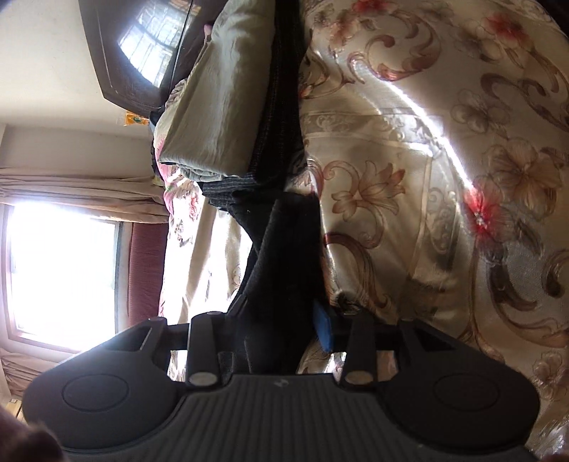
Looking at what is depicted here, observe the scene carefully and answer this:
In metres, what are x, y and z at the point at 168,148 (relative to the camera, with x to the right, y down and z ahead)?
(-0.120, -0.098, 0.260)

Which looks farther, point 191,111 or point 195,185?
point 195,185

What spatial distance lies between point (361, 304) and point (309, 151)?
0.301 ft

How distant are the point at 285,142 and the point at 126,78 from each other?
4.087 feet

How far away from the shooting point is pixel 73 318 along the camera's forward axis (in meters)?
2.06

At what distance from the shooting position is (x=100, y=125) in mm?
1783

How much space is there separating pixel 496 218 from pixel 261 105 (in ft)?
0.56

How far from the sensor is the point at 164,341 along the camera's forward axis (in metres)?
0.07

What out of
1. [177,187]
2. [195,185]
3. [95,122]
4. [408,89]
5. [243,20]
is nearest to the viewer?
[408,89]

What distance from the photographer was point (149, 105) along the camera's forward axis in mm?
1121

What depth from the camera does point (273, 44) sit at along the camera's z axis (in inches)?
6.64

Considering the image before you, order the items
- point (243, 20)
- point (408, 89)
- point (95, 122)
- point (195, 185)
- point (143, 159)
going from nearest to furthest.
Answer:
point (408, 89) < point (243, 20) < point (195, 185) < point (95, 122) < point (143, 159)

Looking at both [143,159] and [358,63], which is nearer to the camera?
[358,63]

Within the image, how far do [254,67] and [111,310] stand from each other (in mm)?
2831

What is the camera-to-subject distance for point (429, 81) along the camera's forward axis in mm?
84

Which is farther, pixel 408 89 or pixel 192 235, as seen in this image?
pixel 192 235

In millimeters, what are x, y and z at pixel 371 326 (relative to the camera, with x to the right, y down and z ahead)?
(31, 30, 82)

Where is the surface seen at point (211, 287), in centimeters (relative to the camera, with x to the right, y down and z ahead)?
(-10.4, 7.6, 39.7)

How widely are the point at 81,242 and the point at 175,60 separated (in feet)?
7.27

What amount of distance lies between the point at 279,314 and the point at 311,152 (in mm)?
94

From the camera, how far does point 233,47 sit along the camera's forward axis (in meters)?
0.17

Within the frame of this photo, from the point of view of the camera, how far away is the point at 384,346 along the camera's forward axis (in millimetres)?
80

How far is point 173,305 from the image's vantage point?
0.83m
